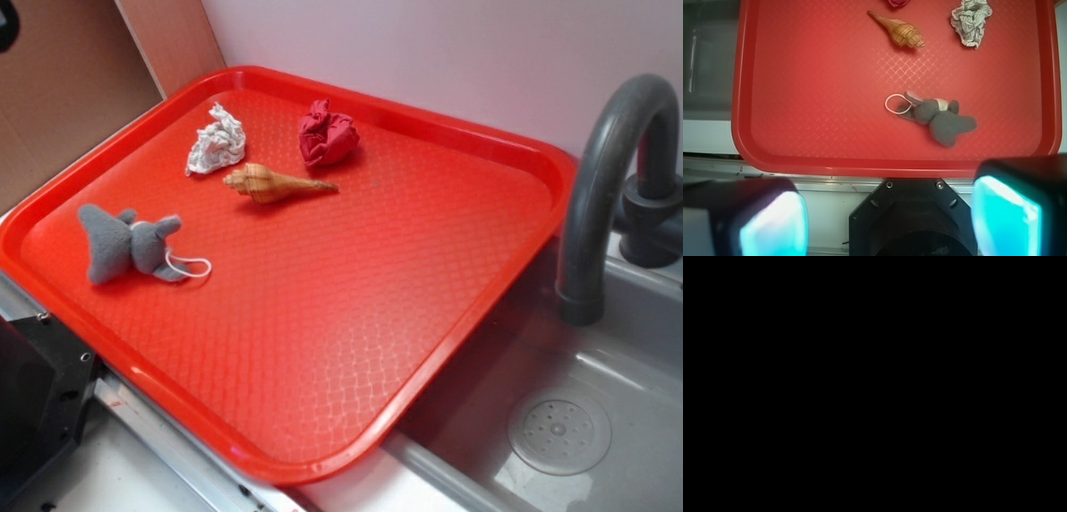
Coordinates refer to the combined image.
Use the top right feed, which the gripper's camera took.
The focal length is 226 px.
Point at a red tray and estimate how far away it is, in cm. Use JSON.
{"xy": [745, 126], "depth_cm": 26.3}
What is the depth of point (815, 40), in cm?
28.0
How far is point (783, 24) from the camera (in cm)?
28.0
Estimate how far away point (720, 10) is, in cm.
28.3
